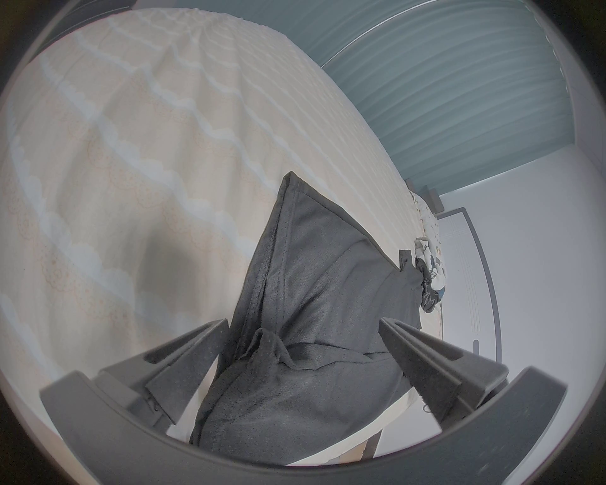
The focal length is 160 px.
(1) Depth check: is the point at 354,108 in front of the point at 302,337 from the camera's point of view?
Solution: No.
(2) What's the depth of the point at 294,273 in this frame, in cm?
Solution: Maybe 15 centimetres.
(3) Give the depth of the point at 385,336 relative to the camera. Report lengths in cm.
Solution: About 8 centimetres from the camera.
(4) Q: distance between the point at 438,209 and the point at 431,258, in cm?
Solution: Looks like 128 centimetres.
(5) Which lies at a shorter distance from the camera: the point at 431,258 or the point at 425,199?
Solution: The point at 431,258 is closer.
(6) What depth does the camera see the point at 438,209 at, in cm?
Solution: Close to 141 centimetres.
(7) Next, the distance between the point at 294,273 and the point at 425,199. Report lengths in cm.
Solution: My estimate is 199 centimetres.
